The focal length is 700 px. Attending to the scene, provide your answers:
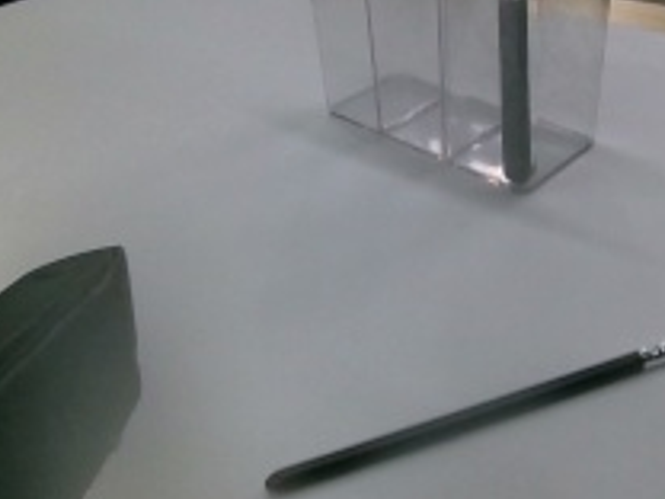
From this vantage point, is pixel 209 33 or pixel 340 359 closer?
pixel 340 359

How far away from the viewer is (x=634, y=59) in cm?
36.7

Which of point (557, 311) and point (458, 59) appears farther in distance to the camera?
point (458, 59)

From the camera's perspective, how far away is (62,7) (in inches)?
21.68

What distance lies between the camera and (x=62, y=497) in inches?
2.97

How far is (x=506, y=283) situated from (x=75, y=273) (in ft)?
0.599

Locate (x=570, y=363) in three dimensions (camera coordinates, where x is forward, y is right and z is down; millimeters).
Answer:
(209, 74, 35)

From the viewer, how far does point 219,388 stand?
22.3 centimetres

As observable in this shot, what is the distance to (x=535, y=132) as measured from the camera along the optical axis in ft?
0.878

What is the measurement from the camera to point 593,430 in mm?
190

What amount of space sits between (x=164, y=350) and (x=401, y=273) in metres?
0.086

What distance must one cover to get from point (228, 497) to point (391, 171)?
16.4 cm

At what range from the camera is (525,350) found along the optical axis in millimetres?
216

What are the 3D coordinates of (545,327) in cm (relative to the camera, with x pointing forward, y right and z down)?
(22.2, 7.0, 2.5)

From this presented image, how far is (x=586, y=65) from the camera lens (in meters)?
0.271

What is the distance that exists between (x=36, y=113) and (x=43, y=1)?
0.219 metres

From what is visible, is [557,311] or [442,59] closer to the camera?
[557,311]
